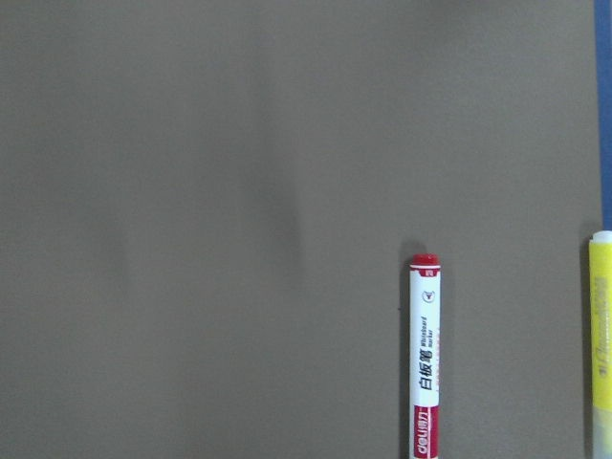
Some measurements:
Determine the distance from the point at (x=469, y=19) to the point at (x=265, y=355). [mm] Answer in a sentence. Answer: I'd say 218 millimetres.
Compute the depth of the point at (x=18, y=155) in camera coordinates. [mm] Tell me briefly. Answer: Close to 237 millimetres.
how far away is the point at (x=265, y=355) from the camera in this shot
[mm] Tell me briefly. Answer: Looks like 243 millimetres.
Tell me the distance from the viewpoint to the point at (x=288, y=205). [mm] Tell me briefly. Answer: Close to 243 millimetres.
Judging from the image, how far is the point at (x=54, y=238) from the point at (x=317, y=74) (mm)? Tell me briefly. Answer: Somewhere around 168 millimetres.
